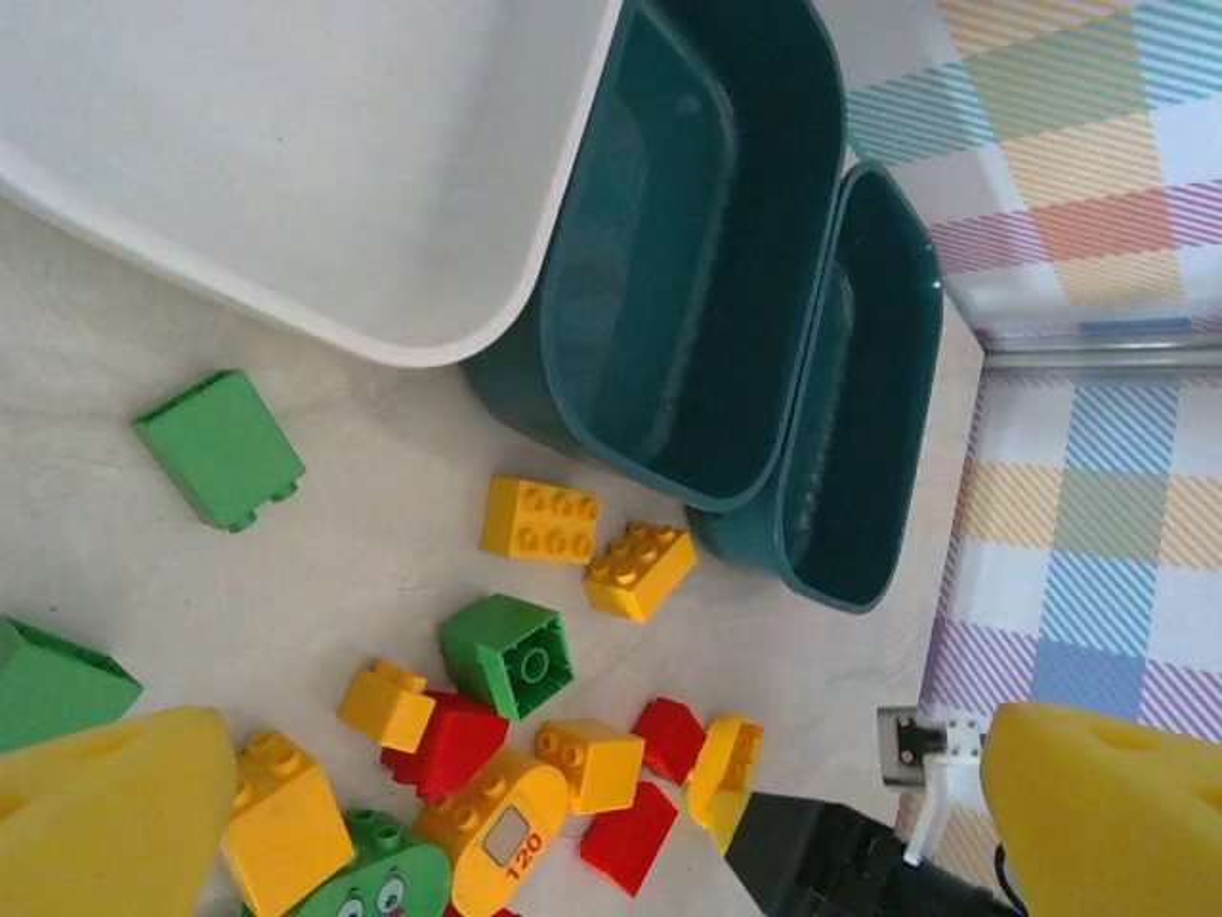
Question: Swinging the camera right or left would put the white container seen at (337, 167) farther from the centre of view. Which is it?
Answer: right

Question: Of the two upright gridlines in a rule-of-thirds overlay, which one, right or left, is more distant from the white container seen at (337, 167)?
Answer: right

